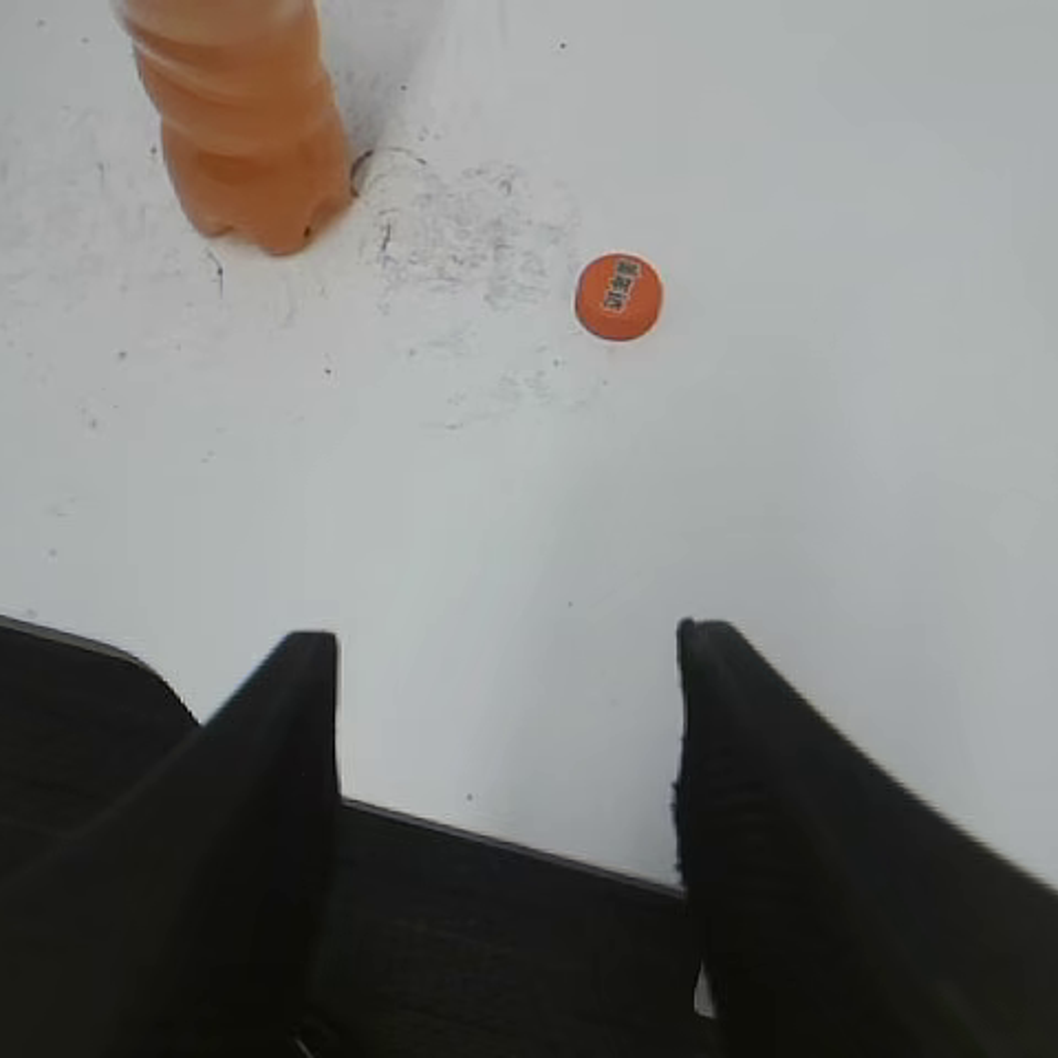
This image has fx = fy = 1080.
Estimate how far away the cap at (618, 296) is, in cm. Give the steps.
Physical size ≈ 3.0 cm
Opposite edges: (618, 254), (618, 340)
Size in the image = 340 − 254 = 86 px
Depth = focal length × physical size ÷ size in the image = 1080 × 3.0 ÷ 86 = 37.7 cm
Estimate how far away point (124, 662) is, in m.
0.318
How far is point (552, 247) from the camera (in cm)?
37.9
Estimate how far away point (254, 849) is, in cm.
8.5
